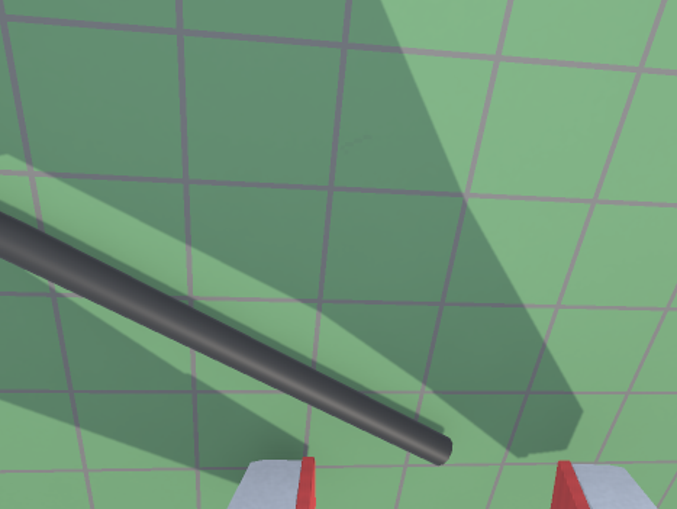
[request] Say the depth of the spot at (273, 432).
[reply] around 3.5 in
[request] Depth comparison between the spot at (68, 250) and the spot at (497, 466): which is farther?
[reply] the spot at (497, 466)
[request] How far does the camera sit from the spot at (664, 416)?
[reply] around 3.7 in
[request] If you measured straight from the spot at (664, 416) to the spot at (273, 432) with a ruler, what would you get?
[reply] around 2.1 in
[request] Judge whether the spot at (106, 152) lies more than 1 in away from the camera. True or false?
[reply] true
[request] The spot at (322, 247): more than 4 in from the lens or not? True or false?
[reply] false
